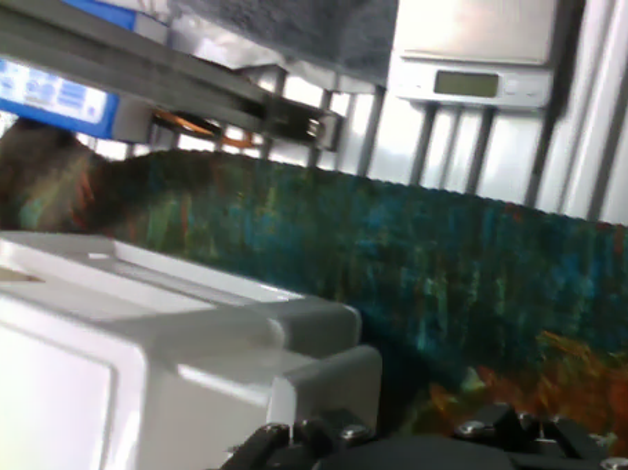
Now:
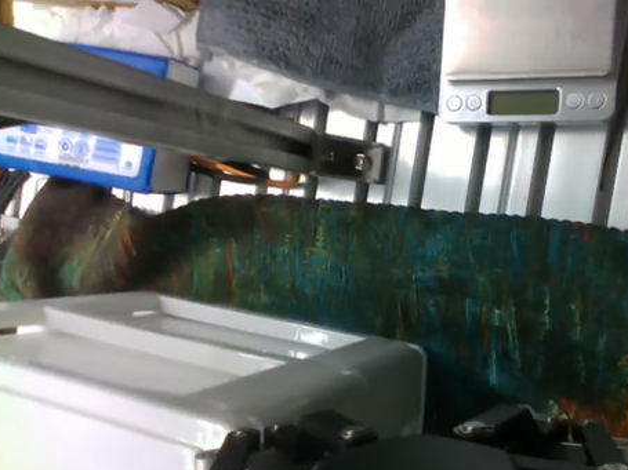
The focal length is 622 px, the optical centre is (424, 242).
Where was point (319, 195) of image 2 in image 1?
[273, 157]
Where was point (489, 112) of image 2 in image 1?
[435, 90]
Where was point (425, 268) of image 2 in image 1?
[367, 235]
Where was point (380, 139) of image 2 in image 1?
[334, 108]
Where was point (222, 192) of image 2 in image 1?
[181, 146]
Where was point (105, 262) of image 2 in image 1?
[64, 204]
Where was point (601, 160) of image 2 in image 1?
[536, 146]
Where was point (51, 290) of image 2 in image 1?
[10, 226]
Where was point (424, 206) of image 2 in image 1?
[371, 175]
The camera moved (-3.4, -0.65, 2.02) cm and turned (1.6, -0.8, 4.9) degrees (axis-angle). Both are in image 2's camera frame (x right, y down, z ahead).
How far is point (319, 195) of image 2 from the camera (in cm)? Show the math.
Match in image 1: (273, 157)
Lens distortion: small
Corrected for the turn = (273, 157) rotated by (-1.6, 0.8, -4.9) degrees = (277, 188)
Disparity in x = 277 - 319 = -42 px
Pixels from centre = 277 - 424 = -147 px
Depth = (focal length × move right - pixels from centre × move ahead) / disparity = (622 × (-3.4) - (-147) × 2.02) / (-42) = (-2114.8 - (-296.94)) / (-42) = -1817.86 / (-42) = 43.3 cm
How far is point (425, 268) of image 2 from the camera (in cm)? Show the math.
Match in image 1: (367, 235)
Lens distortion: small
Corrected for the turn = (367, 235) rotated by (-1.6, 0.8, -4.9) degrees = (376, 257)
Disparity in x = 376 - 425 = -49 px
Pixels from centre = 376 - 424 = -48 px
Depth = (focal length × move right - pixels from centre × move ahead) / disparity = (622 × (-3.4) - (-48) × 2.02) / (-49) = (-2114.8 - (-96.96)) / (-49) = -2017.84 / (-49) = 41.2 cm
